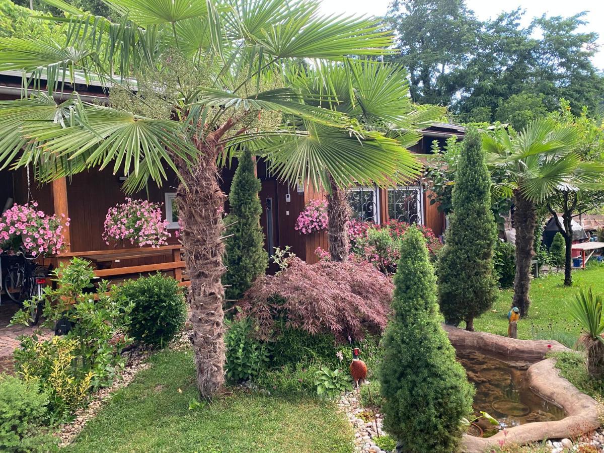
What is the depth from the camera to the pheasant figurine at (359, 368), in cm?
376.0
